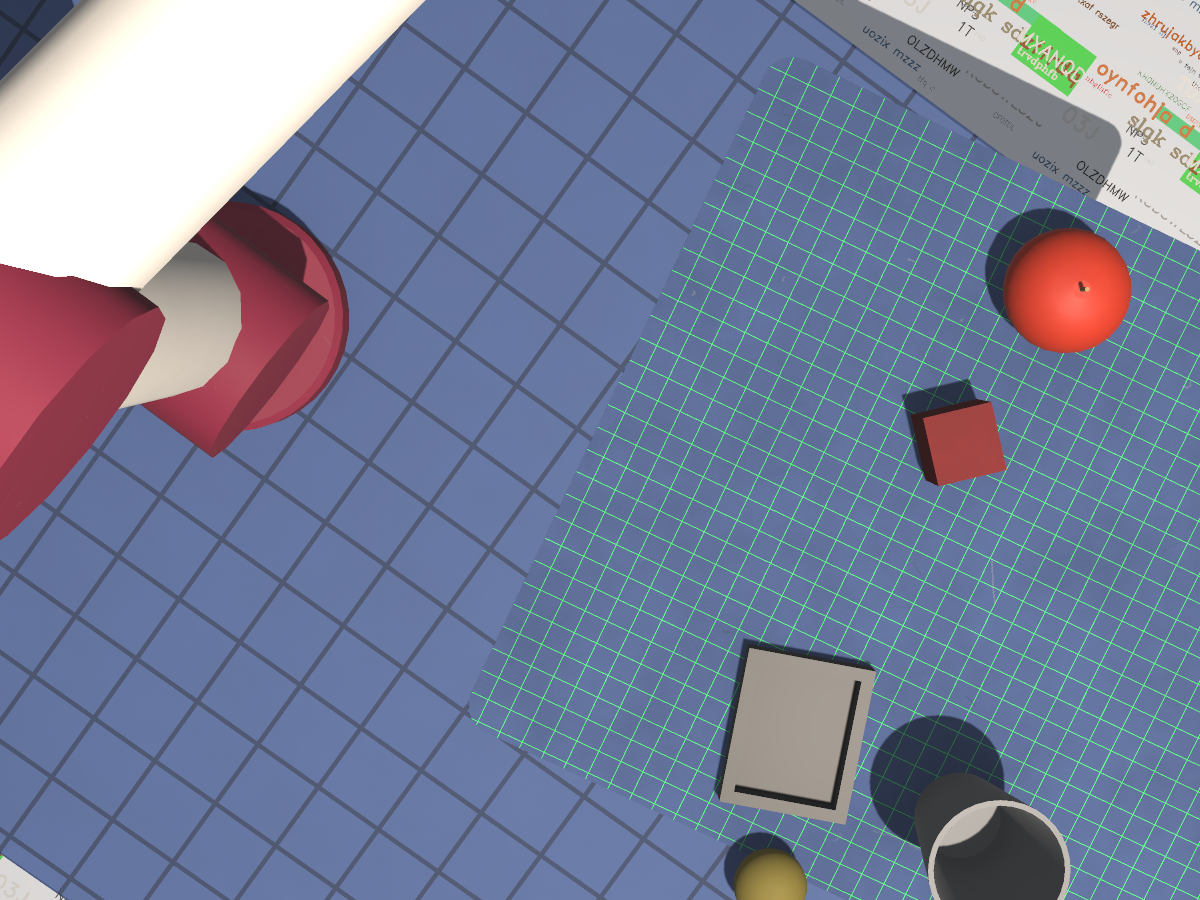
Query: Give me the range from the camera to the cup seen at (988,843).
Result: around 1079 mm
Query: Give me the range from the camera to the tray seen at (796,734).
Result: around 1075 mm
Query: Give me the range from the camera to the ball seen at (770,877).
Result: around 1043 mm
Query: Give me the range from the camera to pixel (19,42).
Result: around 1048 mm
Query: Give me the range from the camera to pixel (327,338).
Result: around 1026 mm
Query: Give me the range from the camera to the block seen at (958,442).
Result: around 1026 mm
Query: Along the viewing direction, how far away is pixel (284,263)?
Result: around 1023 mm
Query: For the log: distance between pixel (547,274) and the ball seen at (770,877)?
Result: around 371 mm
